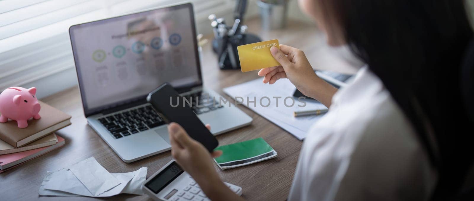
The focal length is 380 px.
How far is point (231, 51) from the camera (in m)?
1.372
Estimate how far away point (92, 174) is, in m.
0.830
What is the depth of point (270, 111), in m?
1.156
